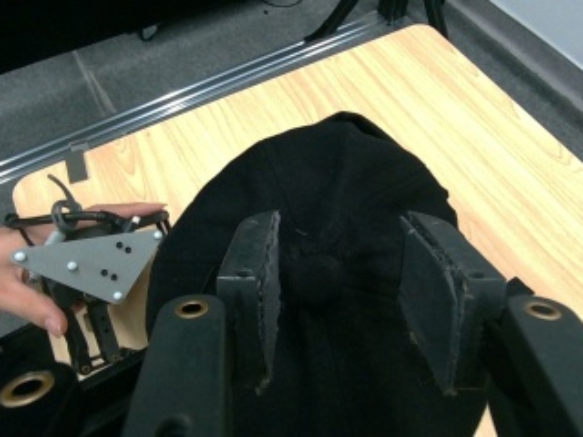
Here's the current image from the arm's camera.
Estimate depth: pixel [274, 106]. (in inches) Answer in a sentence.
As far as I can tell, pixel [274, 106] is 20.0 in from the camera.

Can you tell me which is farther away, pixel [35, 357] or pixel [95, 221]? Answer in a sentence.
Of pixel [35, 357] and pixel [95, 221], the more distant from the viewpoint is pixel [35, 357].

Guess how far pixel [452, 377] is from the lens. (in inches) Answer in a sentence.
The estimated depth of pixel [452, 377] from the camera is 3.0 in.

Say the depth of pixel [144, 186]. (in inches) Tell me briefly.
The distance between the lens and pixel [144, 186] is 17.9 in.

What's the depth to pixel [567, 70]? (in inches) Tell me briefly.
The range from the camera to pixel [567, 70] is 51.5 in.

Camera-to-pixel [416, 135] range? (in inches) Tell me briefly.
Measured from the camera, pixel [416, 135] is 18.9 in away.

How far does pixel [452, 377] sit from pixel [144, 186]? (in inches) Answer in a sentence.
Measured point to point, pixel [144, 186] and pixel [452, 377] are 17.0 in apart.

